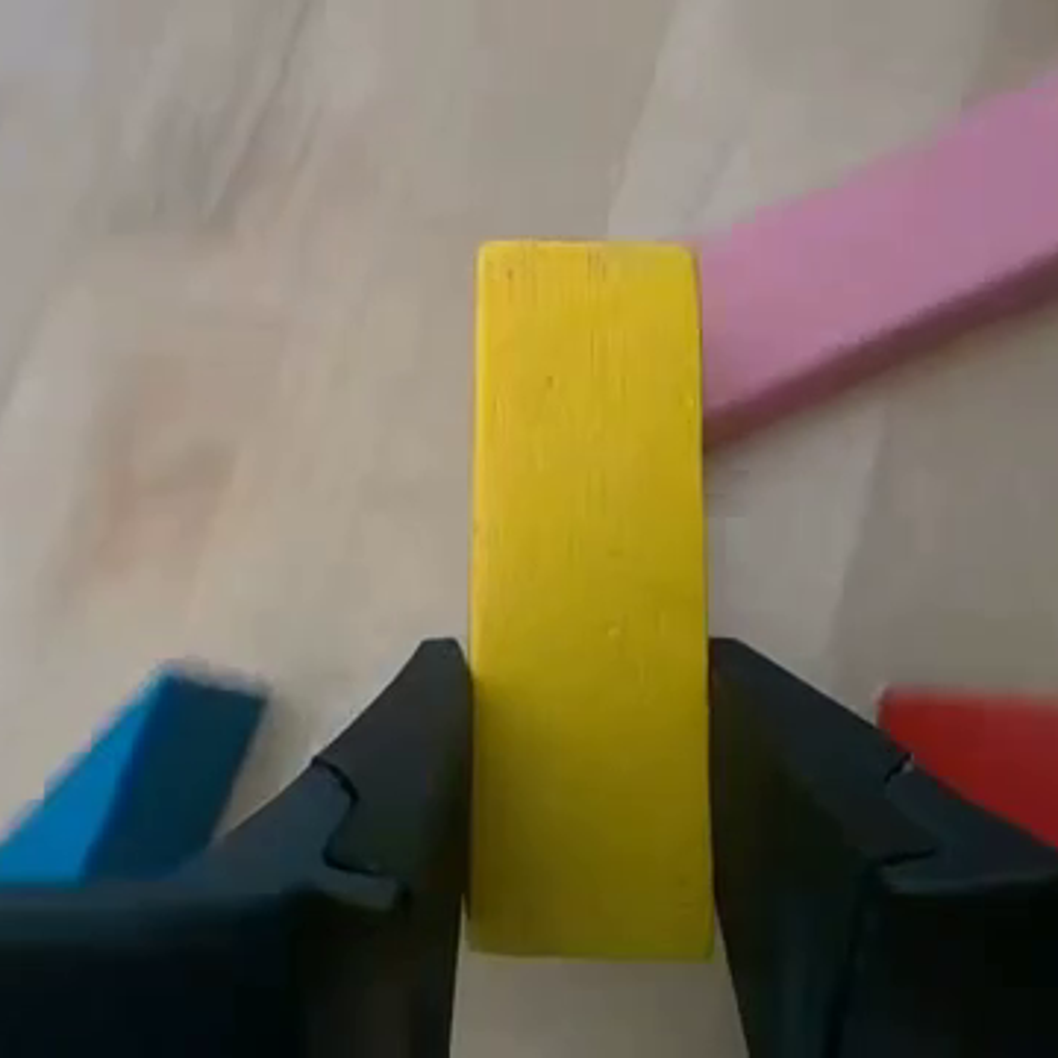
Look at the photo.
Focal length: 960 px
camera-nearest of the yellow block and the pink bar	The yellow block.
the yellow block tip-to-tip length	74 mm.
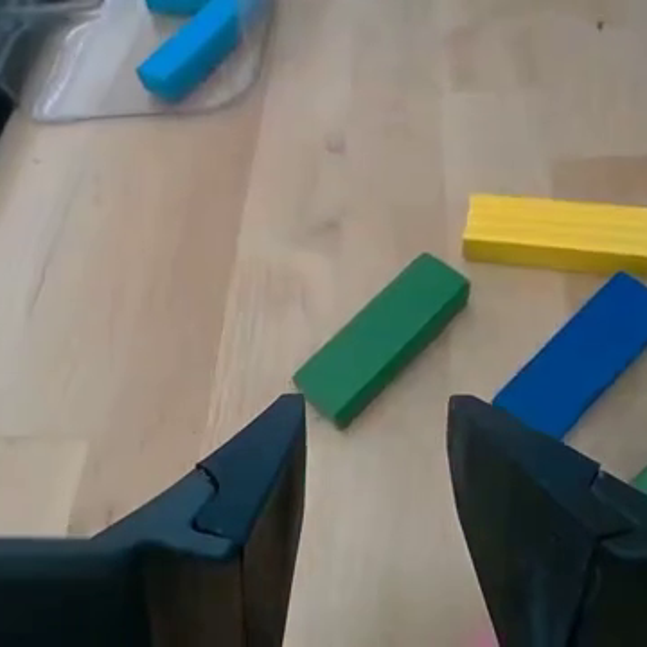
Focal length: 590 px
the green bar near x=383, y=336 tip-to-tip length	76 mm.
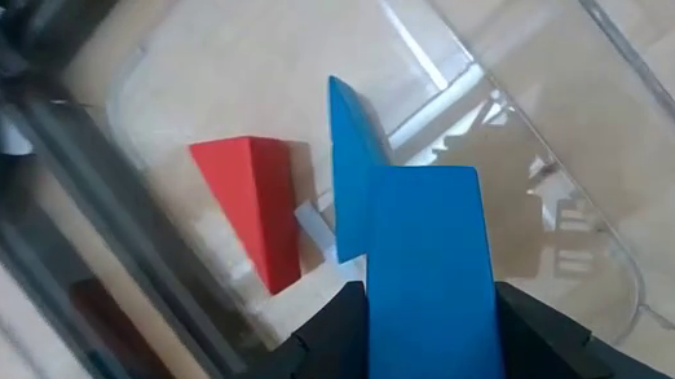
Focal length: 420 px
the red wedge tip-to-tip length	58 mm.
